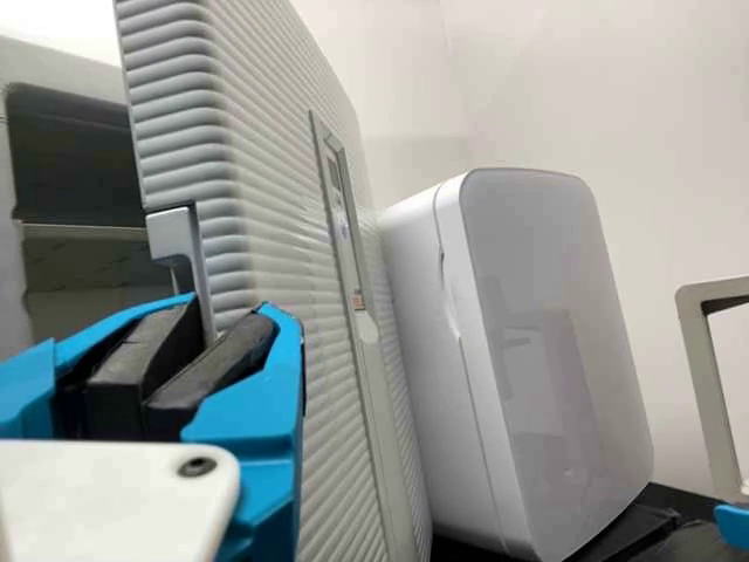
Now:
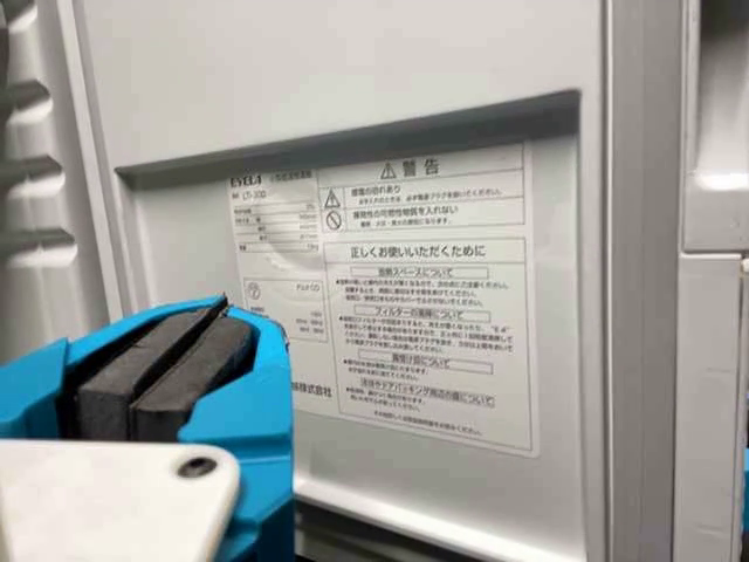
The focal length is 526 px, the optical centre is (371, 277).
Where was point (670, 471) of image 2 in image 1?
out of view
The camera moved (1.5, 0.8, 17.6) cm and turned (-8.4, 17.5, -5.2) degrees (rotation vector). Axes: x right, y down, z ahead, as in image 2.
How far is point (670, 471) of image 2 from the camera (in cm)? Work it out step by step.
Same point in image 1: out of view, so can't triangulate
Depth ≈ 17.6 cm
